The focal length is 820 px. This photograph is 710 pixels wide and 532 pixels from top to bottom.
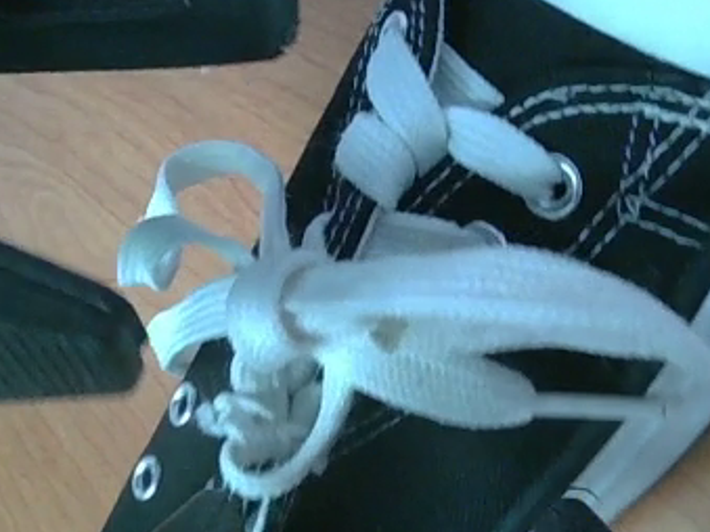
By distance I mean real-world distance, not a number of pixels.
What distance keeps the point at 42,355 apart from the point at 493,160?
6.9 centimetres

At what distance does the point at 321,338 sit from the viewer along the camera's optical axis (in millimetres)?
111

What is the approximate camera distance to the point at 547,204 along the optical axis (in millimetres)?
120

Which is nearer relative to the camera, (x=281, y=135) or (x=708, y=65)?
(x=708, y=65)

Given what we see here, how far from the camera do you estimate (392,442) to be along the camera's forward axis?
0.136 meters

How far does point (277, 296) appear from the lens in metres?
0.109

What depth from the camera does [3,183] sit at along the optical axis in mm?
318

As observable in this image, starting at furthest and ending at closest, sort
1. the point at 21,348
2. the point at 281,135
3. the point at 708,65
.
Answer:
the point at 281,135, the point at 708,65, the point at 21,348

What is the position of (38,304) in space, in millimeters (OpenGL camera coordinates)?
(-30, -4, -80)

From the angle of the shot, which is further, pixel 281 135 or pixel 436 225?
pixel 281 135

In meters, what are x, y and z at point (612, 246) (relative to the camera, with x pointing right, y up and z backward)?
(0.036, 0.003, -0.114)

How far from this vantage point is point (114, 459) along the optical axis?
0.236 m

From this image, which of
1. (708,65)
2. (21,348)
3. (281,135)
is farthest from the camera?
(281,135)

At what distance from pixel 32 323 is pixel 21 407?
0.709ft

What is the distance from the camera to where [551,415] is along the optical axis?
0.114 metres

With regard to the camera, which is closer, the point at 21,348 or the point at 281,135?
the point at 21,348

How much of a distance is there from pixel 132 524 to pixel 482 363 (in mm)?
93

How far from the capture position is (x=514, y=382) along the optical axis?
111 millimetres

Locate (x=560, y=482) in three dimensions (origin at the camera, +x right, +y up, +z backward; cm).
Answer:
(3.0, -3.2, -12.0)

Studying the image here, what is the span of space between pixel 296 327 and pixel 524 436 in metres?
0.040

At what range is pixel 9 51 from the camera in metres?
0.136

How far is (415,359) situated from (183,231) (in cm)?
5.7

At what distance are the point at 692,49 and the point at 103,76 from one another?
0.222m
